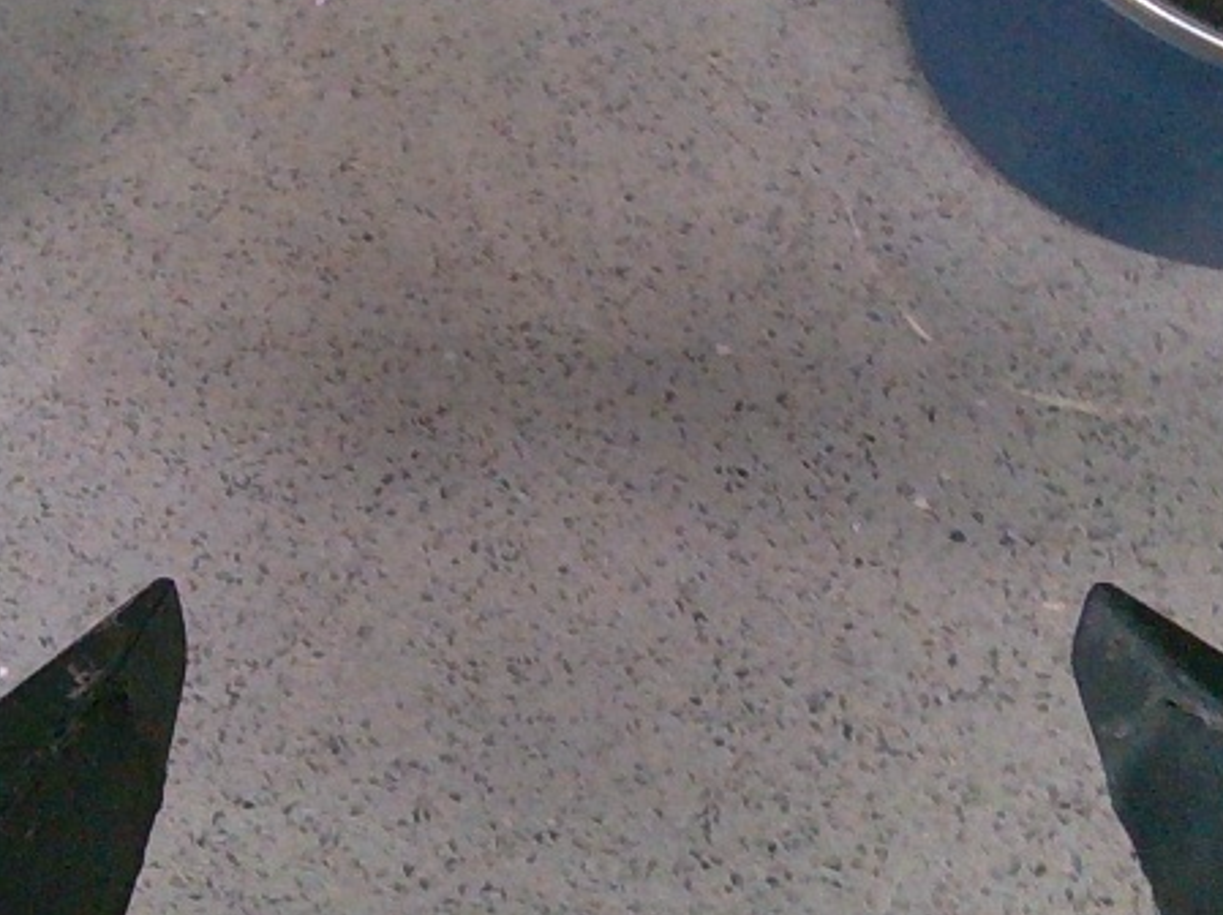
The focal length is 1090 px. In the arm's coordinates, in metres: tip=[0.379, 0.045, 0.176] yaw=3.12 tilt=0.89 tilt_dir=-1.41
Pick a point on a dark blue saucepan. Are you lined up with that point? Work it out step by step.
Dark blue saucepan: at (1158, 12)
Spot straight below the gripper: (691, 694)
Offset right in the picture: about 0.084 m
Offset up in the picture: about 0.101 m
Picture right, in the arm's axes = (cos(yaw), sin(yaw)) = (cos(3.12), sin(3.12)) = (-1.000, 0.022)
Picture up, in the arm's axes = (-sin(yaw), cos(yaw)) = (-0.022, -1.000)
Move = offset right * picture right + offset up * picture up = 0.084 * (-1.000, 0.022) + 0.101 * (-0.022, -1.000) = (-0.086, -0.099) m
New position = tip + move = (0.379, 0.045) + (-0.086, -0.099) = (0.293, -0.054) m
Length of the move = sqrt((-0.086)^2 + (-0.099)^2) = 0.131 m
Lined up (within 0.02 m)? 0.131 >= 0.02, so no
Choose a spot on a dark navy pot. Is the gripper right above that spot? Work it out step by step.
Dark navy pot: at (1183, 137)
Spot straight below the gripper: (691, 694)
Offset right in the picture: about 0.096 m
Offset up in the picture: about 0.095 m
Picture right, in the arm's axes = (cos(yaw), sin(yaw)) = (cos(3.12), sin(3.12)) = (-1.000, 0.022)
Picture up, in the arm's axes = (-sin(yaw), cos(yaw)) = (-0.022, -1.000)
Move = offset right * picture right + offset up * picture up = 0.096 * (-1.000, 0.022) + 0.095 * (-0.022, -1.000) = (-0.098, -0.093) m
New position = tip + move = (0.379, 0.045) + (-0.098, -0.093) = (0.281, -0.048) m
Length of the move = sqrt((-0.098)^2 + (-0.093)^2) = 0.135 m
Lined up (within 0.02 m)? 0.135 >= 0.02, so no
